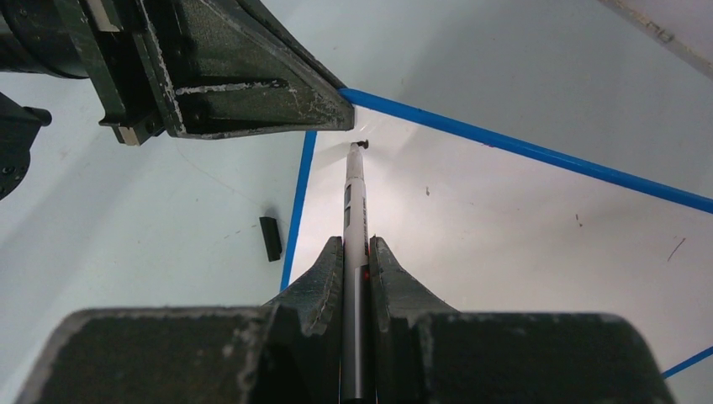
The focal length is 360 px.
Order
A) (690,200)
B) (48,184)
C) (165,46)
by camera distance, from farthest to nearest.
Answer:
(48,184), (690,200), (165,46)

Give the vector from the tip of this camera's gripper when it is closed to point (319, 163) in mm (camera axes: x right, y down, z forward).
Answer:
(-21, -39, 52)

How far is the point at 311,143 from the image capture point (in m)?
0.194

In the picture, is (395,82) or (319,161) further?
(395,82)

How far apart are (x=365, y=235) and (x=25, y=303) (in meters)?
0.354

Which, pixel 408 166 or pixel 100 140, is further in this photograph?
pixel 100 140

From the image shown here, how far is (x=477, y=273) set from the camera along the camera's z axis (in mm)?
236

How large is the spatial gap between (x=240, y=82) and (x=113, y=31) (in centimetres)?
4.9

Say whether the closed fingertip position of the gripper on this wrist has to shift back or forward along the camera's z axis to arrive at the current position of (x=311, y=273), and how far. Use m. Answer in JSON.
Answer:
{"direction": "back", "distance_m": 0.046}

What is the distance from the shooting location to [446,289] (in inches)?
9.91

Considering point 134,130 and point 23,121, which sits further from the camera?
point 23,121

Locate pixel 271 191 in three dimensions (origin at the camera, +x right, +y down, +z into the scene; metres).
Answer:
(-0.084, -0.011, 0.345)

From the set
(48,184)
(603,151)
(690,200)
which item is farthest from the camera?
(603,151)

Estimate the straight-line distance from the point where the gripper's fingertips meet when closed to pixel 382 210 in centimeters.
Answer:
6.9

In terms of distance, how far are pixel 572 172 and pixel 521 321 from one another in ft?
0.572

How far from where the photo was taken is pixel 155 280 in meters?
0.327

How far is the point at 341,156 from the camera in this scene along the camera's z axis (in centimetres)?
19.6

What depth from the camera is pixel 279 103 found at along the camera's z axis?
17.0 centimetres

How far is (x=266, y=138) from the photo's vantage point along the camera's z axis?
352 mm

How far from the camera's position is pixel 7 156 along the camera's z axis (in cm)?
18.7

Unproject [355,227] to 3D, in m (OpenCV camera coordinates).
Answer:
(-0.002, 0.010, 0.144)

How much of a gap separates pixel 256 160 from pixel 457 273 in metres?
0.215

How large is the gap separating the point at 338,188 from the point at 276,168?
0.510 feet

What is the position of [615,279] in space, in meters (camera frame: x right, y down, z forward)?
(0.157, 0.046, 0.219)

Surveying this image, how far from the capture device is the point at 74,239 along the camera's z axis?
327 millimetres

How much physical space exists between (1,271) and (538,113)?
531mm

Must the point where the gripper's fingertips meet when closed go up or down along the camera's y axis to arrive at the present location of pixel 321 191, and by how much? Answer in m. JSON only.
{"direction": "up", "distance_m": 0.024}
